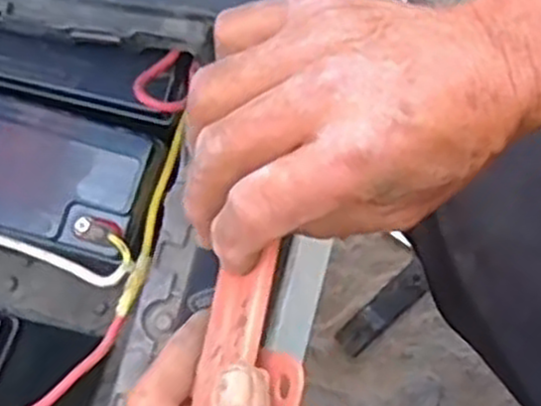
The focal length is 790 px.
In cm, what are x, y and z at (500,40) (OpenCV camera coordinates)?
(8.7, -6.1, 29.2)

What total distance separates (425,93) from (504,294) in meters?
0.241

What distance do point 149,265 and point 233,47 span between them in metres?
0.173

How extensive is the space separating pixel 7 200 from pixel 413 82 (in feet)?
0.863

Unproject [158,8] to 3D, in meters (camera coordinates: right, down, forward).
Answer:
(-0.055, -0.100, 0.423)

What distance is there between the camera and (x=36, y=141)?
451 mm

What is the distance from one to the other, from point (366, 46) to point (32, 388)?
0.402 m

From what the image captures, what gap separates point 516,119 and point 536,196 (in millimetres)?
194

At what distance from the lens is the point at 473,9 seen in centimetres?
30.5

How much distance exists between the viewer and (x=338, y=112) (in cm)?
27.1

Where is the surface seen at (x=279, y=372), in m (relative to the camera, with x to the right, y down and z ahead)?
(0.004, 0.068, 0.313)

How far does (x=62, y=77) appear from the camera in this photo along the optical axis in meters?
0.456

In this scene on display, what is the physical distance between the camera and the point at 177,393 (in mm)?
328

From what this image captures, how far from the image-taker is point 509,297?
1.564 feet

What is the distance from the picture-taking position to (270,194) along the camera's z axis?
275mm

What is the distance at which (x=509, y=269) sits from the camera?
47.3cm

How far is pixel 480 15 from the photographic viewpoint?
0.301 meters
